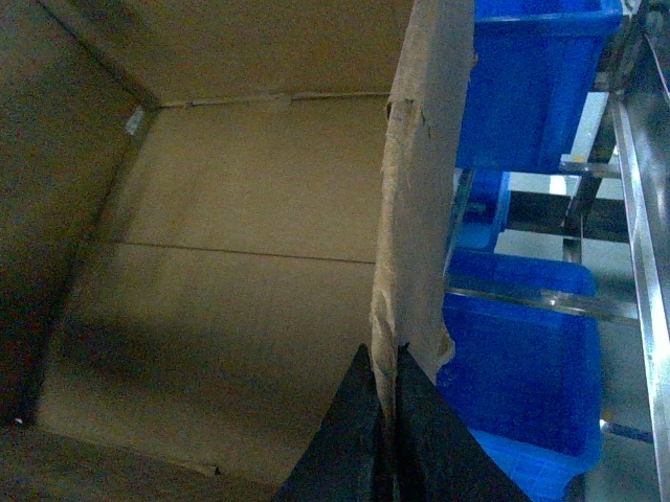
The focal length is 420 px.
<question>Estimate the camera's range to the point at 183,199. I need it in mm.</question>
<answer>354 mm</answer>
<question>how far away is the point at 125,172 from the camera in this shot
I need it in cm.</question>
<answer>38.0 cm</answer>
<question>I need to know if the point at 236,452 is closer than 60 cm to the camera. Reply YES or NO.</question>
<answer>YES</answer>
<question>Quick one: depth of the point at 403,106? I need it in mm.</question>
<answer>90 mm</answer>
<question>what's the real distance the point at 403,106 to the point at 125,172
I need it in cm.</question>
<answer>35.9 cm</answer>
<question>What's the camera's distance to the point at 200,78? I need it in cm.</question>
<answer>36.0 cm</answer>
